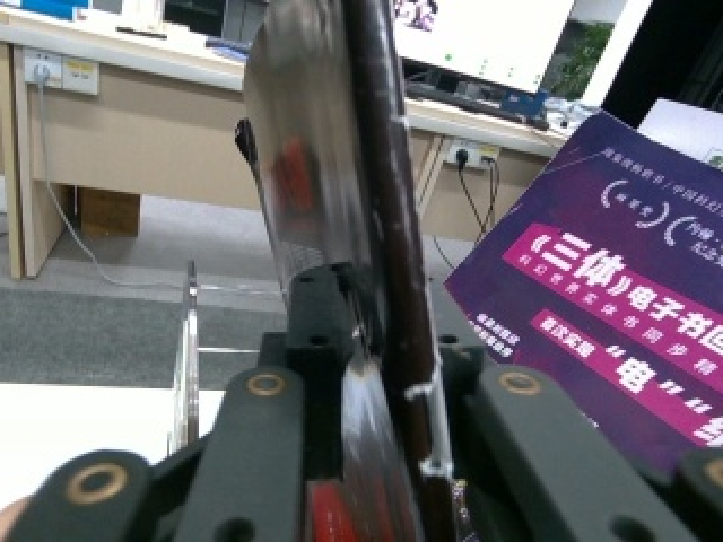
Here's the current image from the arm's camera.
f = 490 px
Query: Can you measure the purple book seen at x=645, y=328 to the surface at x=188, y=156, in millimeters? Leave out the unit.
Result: 1353
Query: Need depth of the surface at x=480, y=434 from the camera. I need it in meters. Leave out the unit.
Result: 0.073
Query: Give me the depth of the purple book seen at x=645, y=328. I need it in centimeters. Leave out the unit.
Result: 19.7
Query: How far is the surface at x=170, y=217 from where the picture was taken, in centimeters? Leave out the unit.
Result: 202.8
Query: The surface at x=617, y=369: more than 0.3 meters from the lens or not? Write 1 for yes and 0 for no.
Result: 0
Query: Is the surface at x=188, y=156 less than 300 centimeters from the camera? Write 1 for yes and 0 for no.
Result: 1
